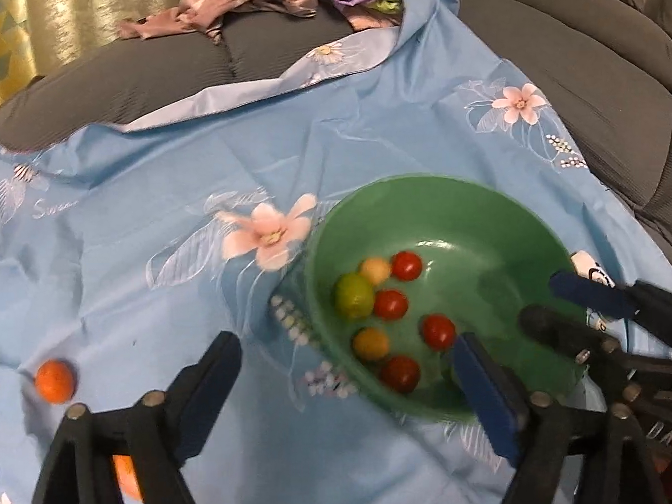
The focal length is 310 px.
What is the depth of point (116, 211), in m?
0.319
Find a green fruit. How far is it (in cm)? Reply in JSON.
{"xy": [354, 296], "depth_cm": 23.4}
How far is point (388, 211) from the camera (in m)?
0.267
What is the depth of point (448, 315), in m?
0.257
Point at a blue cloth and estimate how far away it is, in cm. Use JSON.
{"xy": [103, 239], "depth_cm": 28.3}
